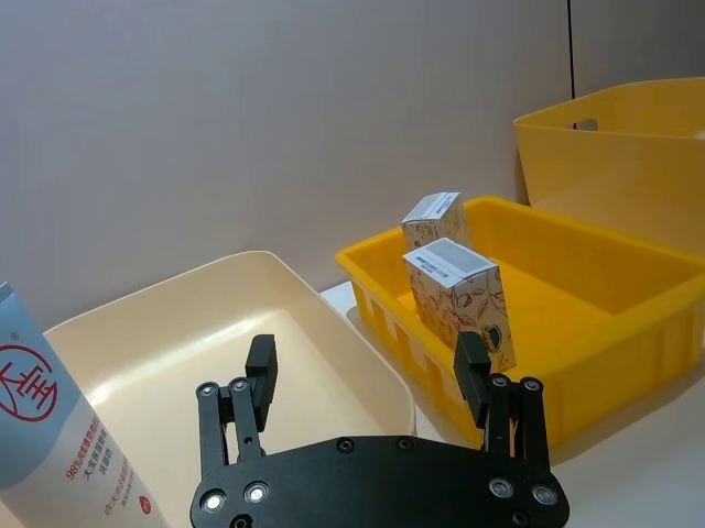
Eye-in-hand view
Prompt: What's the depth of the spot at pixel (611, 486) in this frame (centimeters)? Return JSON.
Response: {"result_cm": 23}

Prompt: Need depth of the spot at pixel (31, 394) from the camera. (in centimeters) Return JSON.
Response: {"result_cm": 20}

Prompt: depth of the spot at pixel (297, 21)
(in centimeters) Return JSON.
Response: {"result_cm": 42}

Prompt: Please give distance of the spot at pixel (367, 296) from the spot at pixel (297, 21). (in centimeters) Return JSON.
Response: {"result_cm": 27}

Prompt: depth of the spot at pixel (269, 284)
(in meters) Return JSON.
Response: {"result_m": 0.47}

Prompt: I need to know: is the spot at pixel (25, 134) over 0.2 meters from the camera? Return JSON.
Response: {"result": true}

